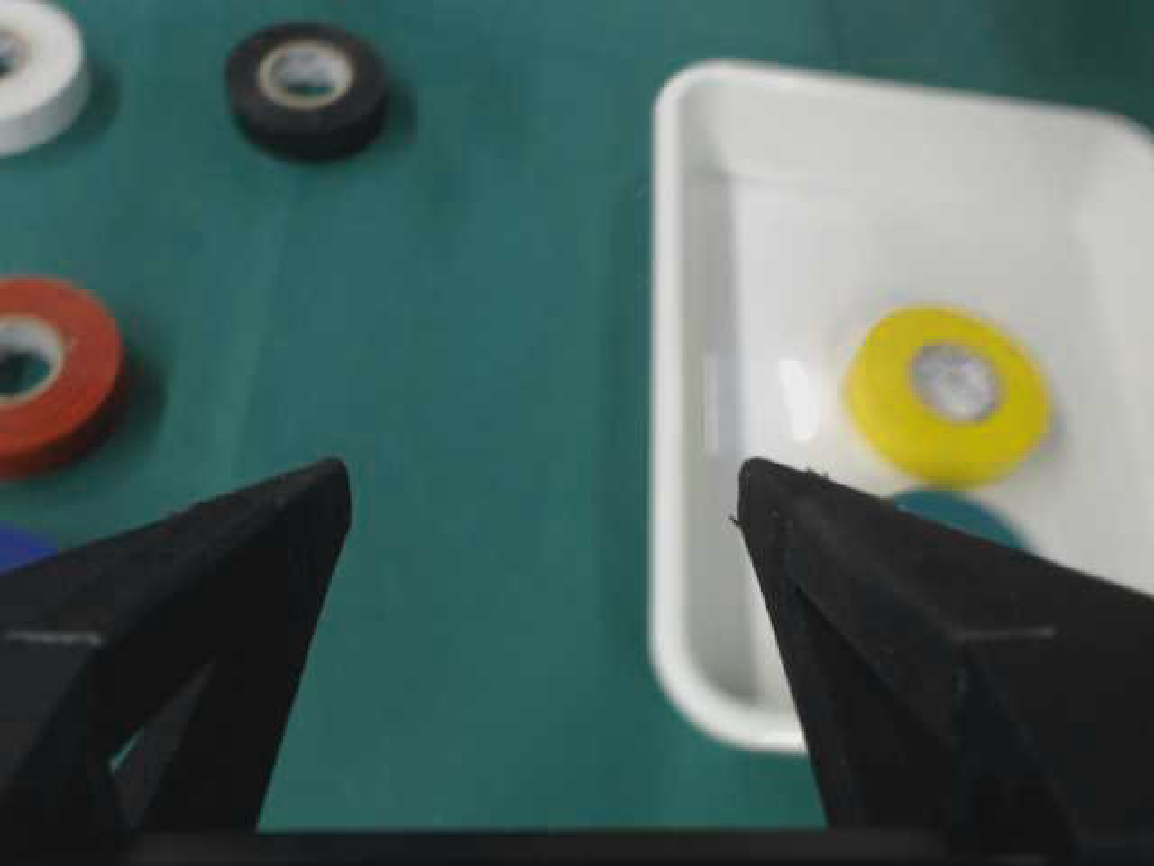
Operator: I'm curious how wide the yellow tape roll seen at x=947, y=396 is. (Unit: centimetres) Leave out the unit.
Robot: 7.2
